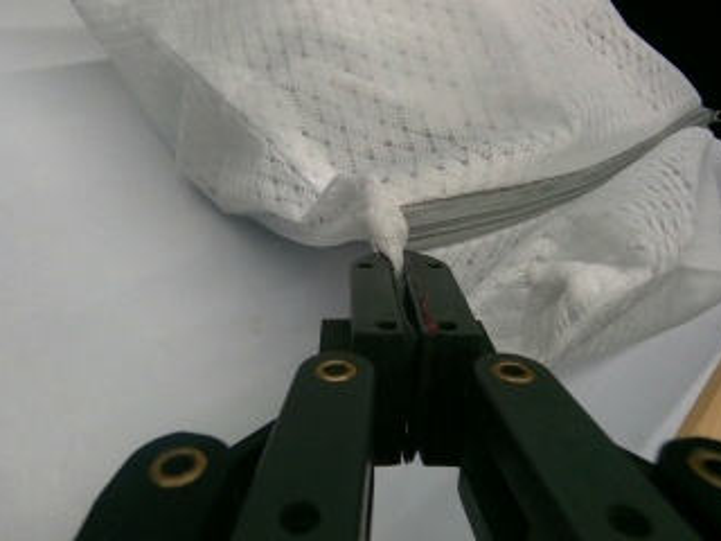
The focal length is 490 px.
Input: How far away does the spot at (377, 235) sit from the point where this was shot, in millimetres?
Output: Maybe 114 mm.
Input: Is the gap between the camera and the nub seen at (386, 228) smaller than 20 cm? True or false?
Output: true
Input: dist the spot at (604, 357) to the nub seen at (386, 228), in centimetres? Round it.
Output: Around 14 cm.
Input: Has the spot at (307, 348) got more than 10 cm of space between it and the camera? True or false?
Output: true
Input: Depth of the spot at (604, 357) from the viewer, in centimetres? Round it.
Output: 20 cm.
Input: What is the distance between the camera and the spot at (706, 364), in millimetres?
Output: Maybe 215 mm.
